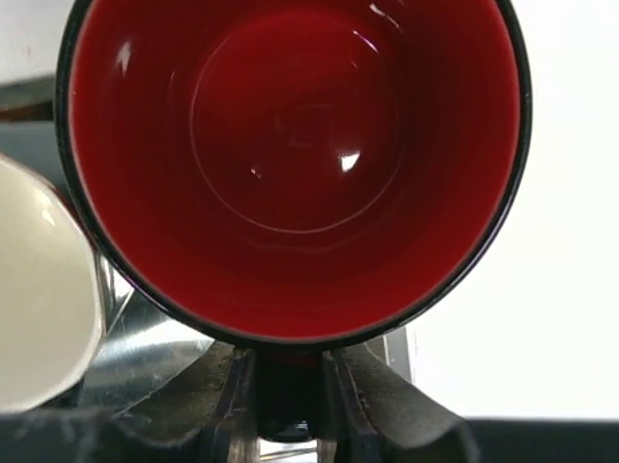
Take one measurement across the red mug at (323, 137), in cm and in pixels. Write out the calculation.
Physical span ≈ 8.7 cm
Edges: (59, 137), (528, 137)
Span in the image = 528 − 59 = 469 px
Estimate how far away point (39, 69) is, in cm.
22.7
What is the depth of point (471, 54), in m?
0.106
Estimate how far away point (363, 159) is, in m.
0.140
